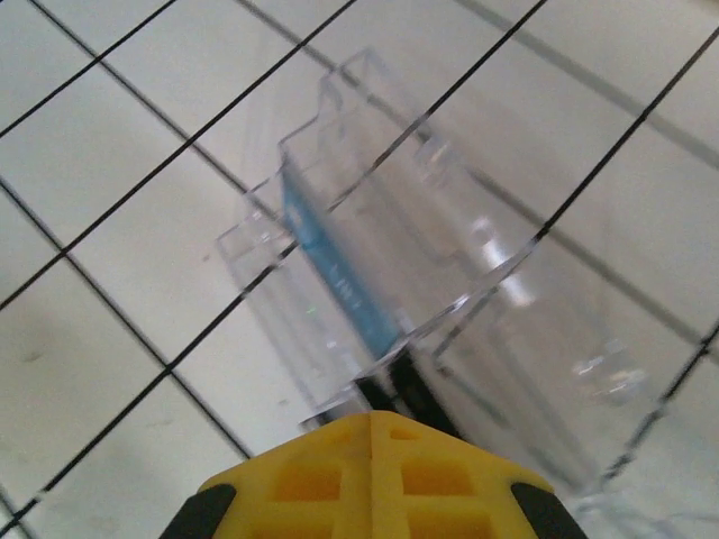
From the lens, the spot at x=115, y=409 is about 9 inches away.
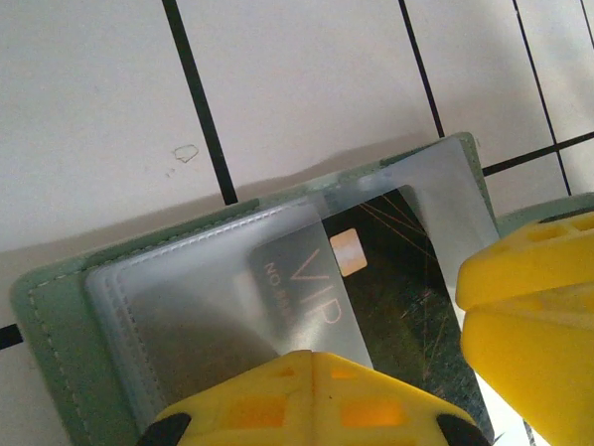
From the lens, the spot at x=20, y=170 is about 3 inches away.
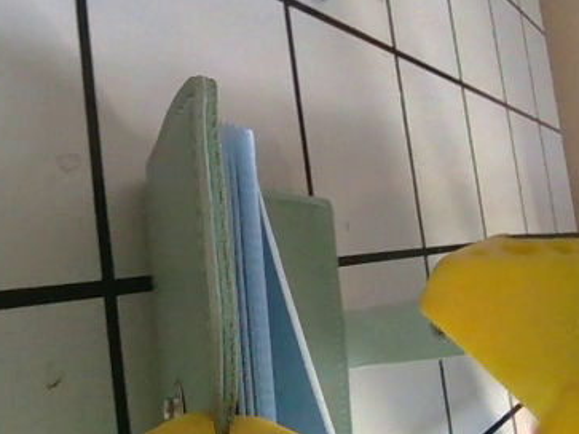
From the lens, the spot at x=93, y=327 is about 6 inches away.
